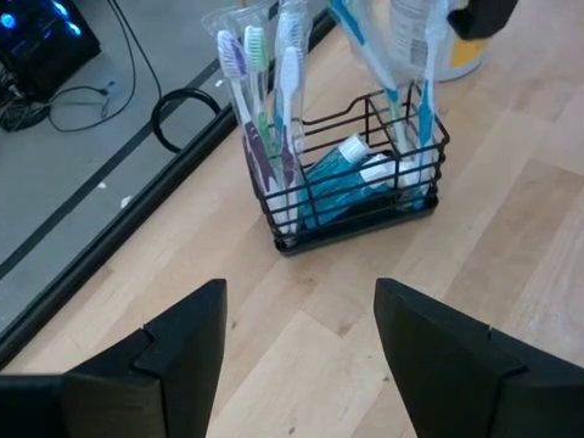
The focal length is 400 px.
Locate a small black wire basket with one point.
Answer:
(357, 183)

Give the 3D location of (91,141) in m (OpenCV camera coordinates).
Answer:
(-0.948, -0.365, 1.792)

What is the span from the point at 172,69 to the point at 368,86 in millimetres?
1734

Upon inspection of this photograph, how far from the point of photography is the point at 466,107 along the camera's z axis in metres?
0.44

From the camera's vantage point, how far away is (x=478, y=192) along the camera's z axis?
0.38 meters

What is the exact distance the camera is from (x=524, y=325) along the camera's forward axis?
317 mm

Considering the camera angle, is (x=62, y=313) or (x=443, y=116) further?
(x=443, y=116)

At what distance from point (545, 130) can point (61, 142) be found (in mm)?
1995

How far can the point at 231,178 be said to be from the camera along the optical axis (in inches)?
17.51

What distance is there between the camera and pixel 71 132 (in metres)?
1.86

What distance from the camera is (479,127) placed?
0.42 metres

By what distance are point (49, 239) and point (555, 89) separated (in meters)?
1.70

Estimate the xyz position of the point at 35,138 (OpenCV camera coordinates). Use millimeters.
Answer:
(-1297, -410, 1890)

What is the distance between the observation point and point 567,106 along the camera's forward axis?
0.42 meters

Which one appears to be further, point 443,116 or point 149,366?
point 443,116

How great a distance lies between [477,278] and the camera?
0.34 meters

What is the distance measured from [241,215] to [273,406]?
0.19 metres

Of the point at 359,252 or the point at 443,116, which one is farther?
the point at 443,116
